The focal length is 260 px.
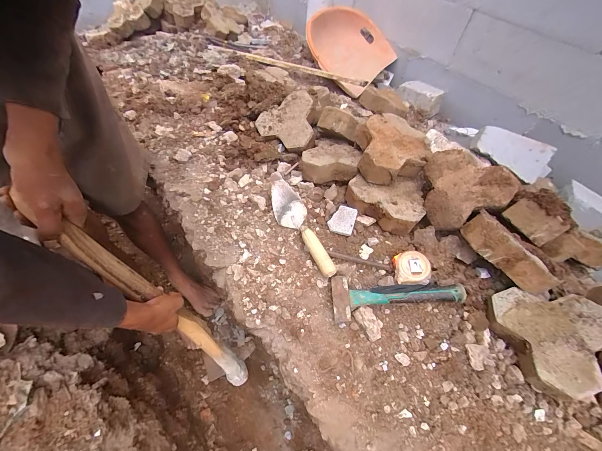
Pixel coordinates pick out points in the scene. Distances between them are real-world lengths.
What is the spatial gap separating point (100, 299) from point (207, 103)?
76.6 centimetres

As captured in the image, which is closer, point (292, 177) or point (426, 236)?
point (426, 236)

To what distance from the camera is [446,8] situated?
1016 millimetres

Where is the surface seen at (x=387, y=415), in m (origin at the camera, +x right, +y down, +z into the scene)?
(0.168, 0.372, 0.498)

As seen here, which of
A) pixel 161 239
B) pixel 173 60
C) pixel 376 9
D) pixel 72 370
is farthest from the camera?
pixel 376 9

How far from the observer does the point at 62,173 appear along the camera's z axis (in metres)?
0.324

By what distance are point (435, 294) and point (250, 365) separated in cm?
61.7

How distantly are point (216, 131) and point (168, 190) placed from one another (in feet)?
0.874

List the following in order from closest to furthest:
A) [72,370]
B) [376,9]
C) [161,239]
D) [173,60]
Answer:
[72,370]
[161,239]
[173,60]
[376,9]

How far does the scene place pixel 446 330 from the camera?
560mm

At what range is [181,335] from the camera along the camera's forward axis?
844mm

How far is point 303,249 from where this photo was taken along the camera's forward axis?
65.5cm

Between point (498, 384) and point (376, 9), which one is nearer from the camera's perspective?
point (498, 384)

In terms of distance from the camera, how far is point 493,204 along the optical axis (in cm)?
59.0

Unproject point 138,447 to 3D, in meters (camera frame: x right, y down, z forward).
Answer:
(-0.301, 0.412, 0.472)

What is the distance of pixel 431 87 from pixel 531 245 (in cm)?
89.6

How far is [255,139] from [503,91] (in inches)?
38.27

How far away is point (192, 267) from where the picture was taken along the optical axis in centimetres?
106.0

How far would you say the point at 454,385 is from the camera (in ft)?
1.714

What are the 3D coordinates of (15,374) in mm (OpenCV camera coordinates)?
(-474, 248, 424)

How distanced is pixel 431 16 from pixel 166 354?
1614 millimetres

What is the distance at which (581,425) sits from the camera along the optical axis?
1.613 ft

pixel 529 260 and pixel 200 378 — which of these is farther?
pixel 200 378
